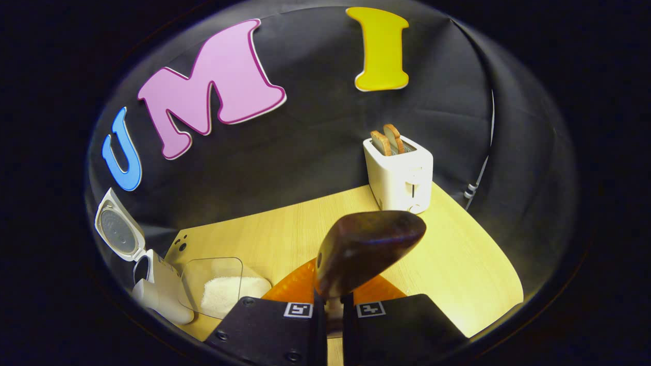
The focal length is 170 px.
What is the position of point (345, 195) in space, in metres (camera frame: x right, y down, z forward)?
(0.062, 0.045, 0.523)

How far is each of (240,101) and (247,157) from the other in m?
0.17

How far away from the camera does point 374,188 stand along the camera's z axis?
1.422 feet

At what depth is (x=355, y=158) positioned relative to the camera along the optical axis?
47.3 cm

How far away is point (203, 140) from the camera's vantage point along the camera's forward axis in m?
0.30

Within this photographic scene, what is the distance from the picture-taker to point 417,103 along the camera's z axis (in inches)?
14.45

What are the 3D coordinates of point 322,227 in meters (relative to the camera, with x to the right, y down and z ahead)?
(-0.007, 0.132, 0.427)

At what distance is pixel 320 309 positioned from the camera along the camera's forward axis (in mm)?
63

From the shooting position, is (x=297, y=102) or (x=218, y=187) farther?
(x=218, y=187)

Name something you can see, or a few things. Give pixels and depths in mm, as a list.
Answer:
- dark brown wooden spoon [365,250]: 50 mm

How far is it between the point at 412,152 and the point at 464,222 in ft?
0.78

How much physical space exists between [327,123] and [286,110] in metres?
0.10

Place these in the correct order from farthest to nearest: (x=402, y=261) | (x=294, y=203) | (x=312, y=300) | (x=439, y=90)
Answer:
1. (x=294, y=203)
2. (x=439, y=90)
3. (x=402, y=261)
4. (x=312, y=300)

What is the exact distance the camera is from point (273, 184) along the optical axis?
472 mm

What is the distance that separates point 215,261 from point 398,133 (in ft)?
1.75

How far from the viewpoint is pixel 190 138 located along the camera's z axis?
279mm

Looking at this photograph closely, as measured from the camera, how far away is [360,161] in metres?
0.48

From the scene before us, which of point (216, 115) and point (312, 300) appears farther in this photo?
point (216, 115)
